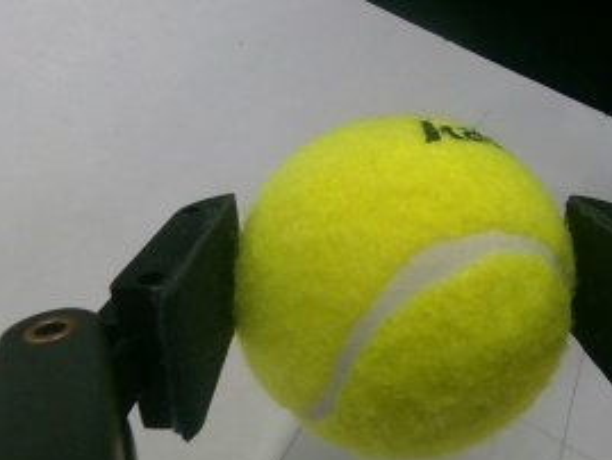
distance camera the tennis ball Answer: Around 6.5 cm.
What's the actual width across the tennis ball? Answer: Around 5.4 cm.
